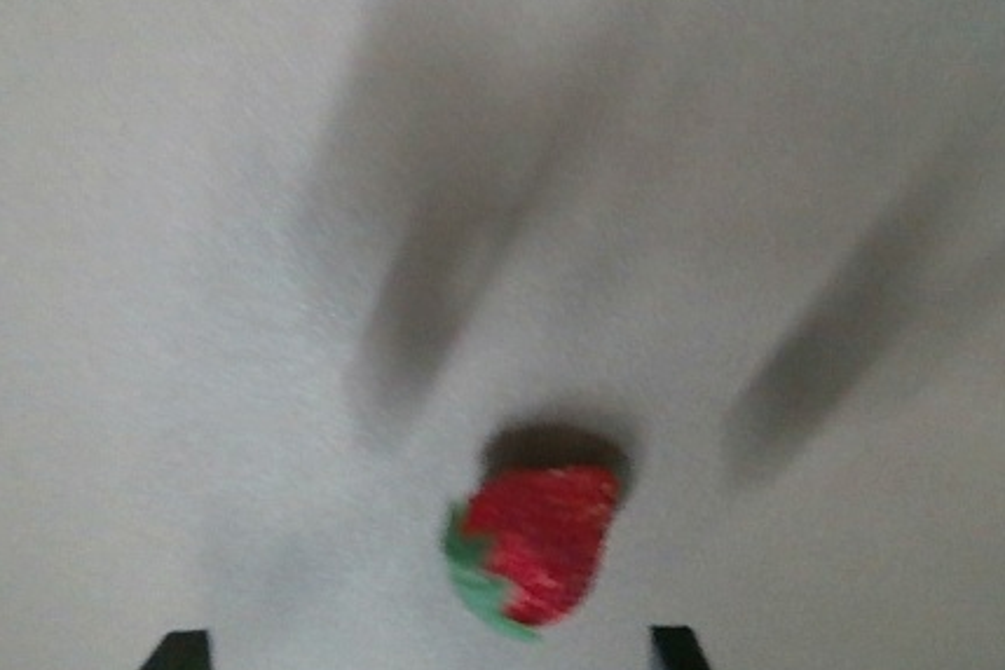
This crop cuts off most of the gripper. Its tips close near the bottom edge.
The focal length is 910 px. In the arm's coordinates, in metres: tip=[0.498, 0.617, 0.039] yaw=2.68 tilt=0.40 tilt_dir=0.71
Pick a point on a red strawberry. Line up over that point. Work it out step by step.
Red strawberry: at (523, 544)
Spot straight below the gripper: (445, 599)
Gap right in the image ~ 0.015 m
Gap up in the image ~ 0.015 m
Image right, in the arm's axes = (cos(yaw), sin(yaw)) = (cos(2.68), sin(2.68)) = (-0.895, 0.445)
Image up, in the arm's axes = (-sin(yaw), cos(yaw)) = (-0.445, -0.895)
Move = gap right * image right + gap up * image up = 0.015 * (-0.895, 0.445) + 0.015 * (-0.445, -0.895) = (-0.020, -0.007) m
New position = tip + move = (0.498, 0.617) + (-0.020, -0.007) = (0.478, 0.610) m
Length of the move = sqrt((-0.020)**2 + (-0.007)**2) = 0.021 m
Lined up before the move (within 0.02 m)? 0.021 >= 0.02, so no
